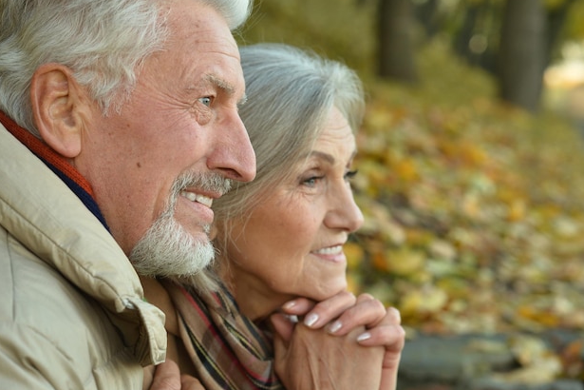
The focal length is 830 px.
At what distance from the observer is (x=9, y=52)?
210 centimetres

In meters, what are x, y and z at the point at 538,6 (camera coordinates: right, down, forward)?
(4.74, -3.62, 15.97)

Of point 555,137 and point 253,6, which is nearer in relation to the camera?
point 253,6

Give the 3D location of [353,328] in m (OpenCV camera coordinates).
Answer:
(0.20, 0.43, 2.71)

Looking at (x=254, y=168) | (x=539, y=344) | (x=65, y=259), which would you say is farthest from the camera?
(x=539, y=344)

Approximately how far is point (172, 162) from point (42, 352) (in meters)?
0.65

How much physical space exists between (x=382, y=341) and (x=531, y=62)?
14.7 m

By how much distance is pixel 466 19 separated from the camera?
29.1m

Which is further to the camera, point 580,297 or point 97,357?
point 580,297

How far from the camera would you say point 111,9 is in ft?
6.73

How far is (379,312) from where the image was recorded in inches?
107

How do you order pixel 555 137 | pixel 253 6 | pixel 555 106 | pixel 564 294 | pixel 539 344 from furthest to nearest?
pixel 555 106, pixel 555 137, pixel 564 294, pixel 539 344, pixel 253 6

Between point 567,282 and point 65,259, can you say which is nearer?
point 65,259

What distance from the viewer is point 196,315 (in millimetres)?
2507

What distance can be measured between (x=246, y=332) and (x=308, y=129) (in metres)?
0.68

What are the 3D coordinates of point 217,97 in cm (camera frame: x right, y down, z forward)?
(-20, -26, 222)

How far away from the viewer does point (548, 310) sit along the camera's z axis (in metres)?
5.73

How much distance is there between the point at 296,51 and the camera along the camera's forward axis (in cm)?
303

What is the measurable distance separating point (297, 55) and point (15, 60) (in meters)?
1.13

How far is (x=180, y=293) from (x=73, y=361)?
83cm

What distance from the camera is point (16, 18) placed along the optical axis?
83.7 inches

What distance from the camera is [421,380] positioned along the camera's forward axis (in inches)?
162

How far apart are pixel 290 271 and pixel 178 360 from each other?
1.54 ft
